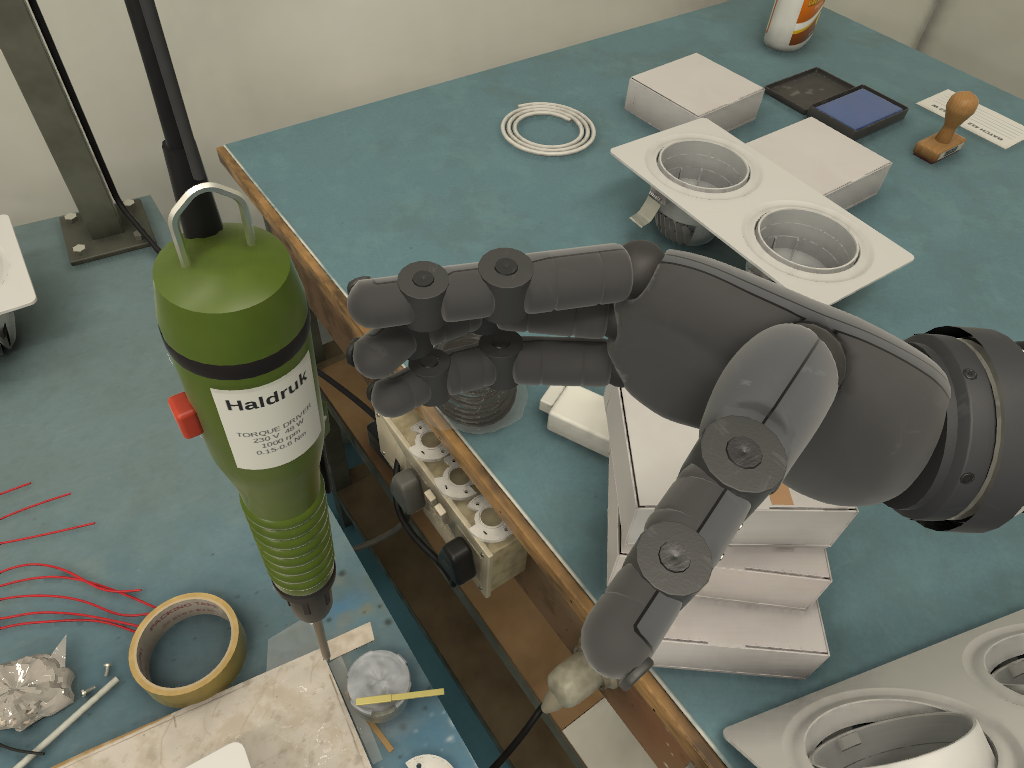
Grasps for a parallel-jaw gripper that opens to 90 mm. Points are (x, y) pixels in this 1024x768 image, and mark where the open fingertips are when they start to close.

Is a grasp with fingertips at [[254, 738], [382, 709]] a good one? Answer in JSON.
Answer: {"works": false, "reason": "finger_hits_object"}

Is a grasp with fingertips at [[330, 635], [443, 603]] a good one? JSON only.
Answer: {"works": false, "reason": "misses"}

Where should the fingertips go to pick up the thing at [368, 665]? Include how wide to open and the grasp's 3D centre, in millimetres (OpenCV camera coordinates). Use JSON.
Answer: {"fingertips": [[383, 640], [406, 735]], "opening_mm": 61, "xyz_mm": [-75, 192, 458]}

